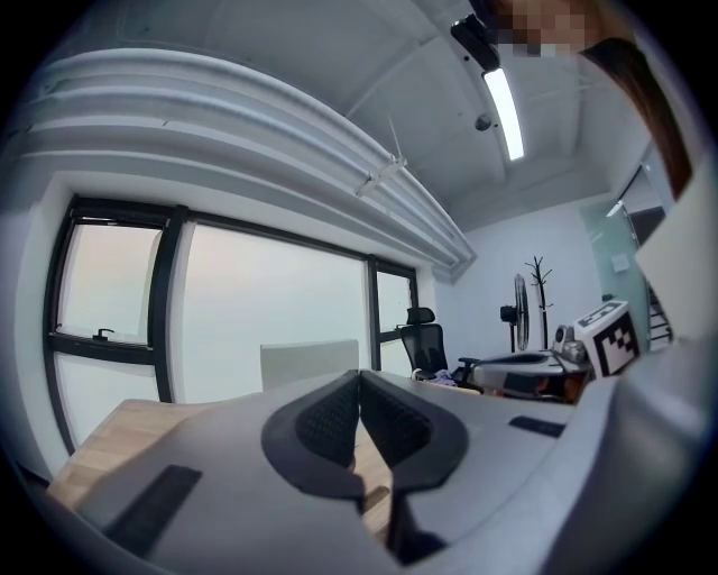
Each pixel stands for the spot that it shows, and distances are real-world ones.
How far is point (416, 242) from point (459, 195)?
2.130m

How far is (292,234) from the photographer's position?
4.242ft

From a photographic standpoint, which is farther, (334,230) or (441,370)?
(441,370)

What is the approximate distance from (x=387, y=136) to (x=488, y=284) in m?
2.785

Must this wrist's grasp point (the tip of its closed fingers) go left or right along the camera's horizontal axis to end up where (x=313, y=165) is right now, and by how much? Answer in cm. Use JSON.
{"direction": "left", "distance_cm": 27.9}

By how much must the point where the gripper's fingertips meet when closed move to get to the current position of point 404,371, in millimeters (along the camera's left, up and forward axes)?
(-589, -1041, 1925)

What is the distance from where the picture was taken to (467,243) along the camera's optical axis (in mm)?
2120

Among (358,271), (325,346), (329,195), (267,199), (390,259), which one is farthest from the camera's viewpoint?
(390,259)

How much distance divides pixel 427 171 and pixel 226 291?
321.3 cm

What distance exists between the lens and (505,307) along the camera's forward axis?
145.6 centimetres

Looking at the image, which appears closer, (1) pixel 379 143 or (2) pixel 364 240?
(2) pixel 364 240

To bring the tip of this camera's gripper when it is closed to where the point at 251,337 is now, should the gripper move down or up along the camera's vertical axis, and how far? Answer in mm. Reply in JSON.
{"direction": "down", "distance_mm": 290}

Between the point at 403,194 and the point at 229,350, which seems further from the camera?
the point at 403,194

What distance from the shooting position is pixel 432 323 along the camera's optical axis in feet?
5.685

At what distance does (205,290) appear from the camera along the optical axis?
86.8 cm

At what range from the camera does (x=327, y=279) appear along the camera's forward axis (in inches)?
60.18

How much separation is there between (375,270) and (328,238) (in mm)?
665

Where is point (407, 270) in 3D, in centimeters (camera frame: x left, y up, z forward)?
(-70.6, 24.5, 236.7)

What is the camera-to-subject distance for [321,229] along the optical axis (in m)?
1.269

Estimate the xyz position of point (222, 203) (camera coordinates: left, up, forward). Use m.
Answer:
(0.836, 0.514, 0.817)

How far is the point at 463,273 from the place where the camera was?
2.849 m

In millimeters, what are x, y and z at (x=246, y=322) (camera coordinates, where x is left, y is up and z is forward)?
(760, -242, 1015)

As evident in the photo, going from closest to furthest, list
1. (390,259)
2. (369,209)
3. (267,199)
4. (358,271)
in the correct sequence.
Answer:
1. (267,199)
2. (369,209)
3. (358,271)
4. (390,259)

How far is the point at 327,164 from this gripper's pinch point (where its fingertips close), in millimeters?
1125

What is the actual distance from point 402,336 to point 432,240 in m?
1.338

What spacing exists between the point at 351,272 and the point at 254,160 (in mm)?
1276

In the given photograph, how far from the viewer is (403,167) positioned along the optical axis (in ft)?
3.189
